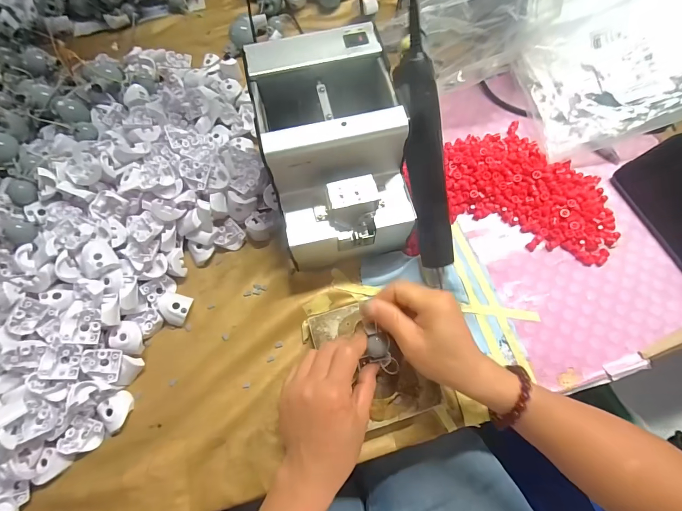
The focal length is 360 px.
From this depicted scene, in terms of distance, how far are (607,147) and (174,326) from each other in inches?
22.18

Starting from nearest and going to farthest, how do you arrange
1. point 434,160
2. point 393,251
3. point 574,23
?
1. point 434,160
2. point 393,251
3. point 574,23

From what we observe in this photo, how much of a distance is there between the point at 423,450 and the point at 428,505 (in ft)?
0.182

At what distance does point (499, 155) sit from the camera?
0.439 m

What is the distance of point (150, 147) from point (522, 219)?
44.1 centimetres

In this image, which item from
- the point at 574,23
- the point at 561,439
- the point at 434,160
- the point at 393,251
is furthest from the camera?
the point at 574,23

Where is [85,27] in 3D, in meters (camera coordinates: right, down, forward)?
(-0.410, -0.367, 0.575)

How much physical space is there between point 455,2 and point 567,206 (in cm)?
28.8

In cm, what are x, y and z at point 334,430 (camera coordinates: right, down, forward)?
(-0.5, 13.1, 26.7)

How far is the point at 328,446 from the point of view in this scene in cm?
26.6

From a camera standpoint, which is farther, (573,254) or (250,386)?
(573,254)

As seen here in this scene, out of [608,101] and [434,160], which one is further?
[608,101]

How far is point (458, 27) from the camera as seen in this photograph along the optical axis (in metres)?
0.464

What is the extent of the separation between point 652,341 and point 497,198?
215mm

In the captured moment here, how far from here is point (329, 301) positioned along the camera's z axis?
15.20 inches

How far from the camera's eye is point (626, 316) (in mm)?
384

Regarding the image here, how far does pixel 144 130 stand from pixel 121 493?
0.377 meters

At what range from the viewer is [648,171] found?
427mm

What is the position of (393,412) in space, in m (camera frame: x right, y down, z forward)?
(0.048, 0.144, 0.329)

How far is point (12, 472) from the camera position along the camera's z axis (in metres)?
0.315

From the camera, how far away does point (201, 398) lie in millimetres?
361

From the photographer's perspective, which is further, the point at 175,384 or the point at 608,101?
the point at 608,101

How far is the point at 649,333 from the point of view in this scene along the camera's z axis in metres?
0.374
